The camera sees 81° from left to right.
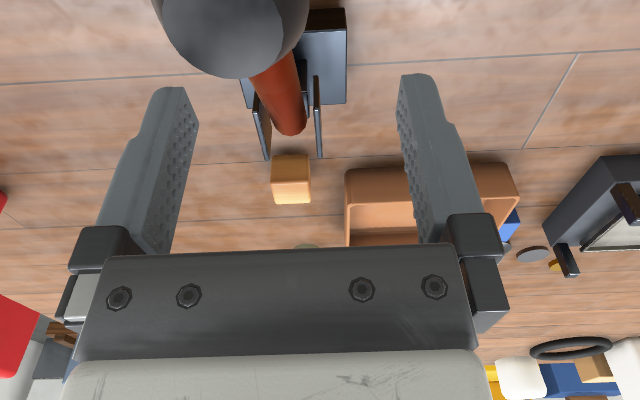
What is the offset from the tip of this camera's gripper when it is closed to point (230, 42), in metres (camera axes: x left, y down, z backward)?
(0.019, -0.016, 0.008)

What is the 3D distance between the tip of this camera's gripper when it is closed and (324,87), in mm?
239

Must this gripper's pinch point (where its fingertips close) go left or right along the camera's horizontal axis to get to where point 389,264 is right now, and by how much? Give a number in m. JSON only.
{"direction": "right", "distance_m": 0.022}

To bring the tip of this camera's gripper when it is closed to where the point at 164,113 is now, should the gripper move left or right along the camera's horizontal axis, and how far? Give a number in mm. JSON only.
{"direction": "left", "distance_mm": 38}

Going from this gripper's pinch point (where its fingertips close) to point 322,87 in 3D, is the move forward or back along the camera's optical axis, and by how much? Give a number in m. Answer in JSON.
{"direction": "forward", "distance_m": 0.227}

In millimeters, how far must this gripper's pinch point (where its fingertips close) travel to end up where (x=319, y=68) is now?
227

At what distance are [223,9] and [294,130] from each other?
183mm

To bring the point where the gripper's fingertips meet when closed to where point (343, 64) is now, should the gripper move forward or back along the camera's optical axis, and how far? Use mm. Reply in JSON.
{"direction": "forward", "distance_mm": 207}

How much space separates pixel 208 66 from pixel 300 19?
3.4cm

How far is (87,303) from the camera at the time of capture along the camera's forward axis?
3.04 inches

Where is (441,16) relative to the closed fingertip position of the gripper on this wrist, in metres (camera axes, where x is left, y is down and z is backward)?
(-0.118, -0.131, -0.209)

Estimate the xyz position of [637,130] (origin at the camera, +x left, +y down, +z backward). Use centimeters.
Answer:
(-39.1, -8.6, -45.9)

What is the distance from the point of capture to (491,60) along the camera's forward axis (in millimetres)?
373

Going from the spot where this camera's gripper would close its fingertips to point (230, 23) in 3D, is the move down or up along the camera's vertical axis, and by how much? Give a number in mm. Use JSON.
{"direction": "up", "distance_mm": 19}

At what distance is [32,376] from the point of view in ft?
12.572

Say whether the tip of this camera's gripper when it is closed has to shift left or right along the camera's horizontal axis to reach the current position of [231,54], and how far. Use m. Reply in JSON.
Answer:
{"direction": "left", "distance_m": 0.020}

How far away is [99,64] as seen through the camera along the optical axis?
368 millimetres

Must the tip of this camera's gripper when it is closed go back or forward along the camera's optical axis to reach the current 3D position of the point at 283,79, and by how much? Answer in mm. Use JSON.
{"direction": "forward", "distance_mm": 71}

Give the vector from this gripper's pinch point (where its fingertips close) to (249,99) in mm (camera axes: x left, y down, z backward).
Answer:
(60, -64, -237)

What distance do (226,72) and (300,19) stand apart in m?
0.030
